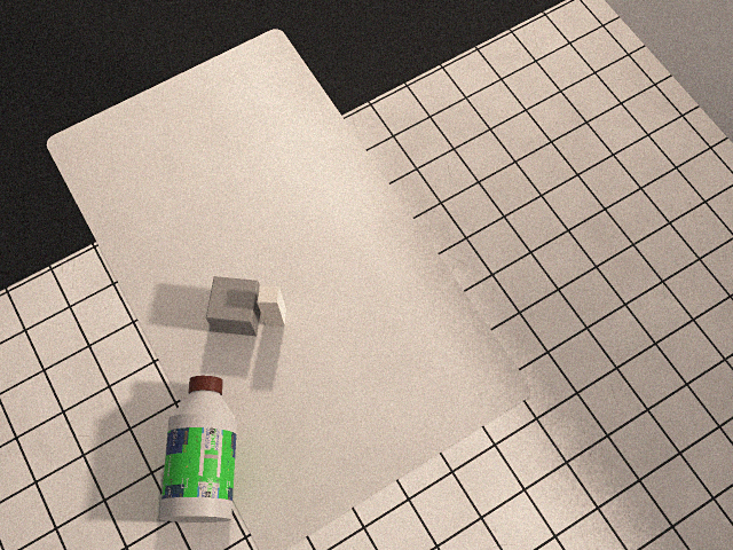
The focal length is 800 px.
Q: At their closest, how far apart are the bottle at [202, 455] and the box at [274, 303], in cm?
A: 7.0
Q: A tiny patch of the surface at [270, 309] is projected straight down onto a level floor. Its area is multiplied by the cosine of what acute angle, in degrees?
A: 90
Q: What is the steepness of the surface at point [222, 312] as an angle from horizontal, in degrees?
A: 1
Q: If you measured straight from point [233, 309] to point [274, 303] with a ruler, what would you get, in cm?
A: 4.6
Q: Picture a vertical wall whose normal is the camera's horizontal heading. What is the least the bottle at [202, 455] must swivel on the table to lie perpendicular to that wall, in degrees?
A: 1
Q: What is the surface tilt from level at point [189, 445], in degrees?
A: 8
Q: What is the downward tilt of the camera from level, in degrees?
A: 68
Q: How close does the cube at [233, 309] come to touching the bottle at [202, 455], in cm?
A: 5.3
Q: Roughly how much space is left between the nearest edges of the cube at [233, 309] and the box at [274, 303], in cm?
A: 0.6
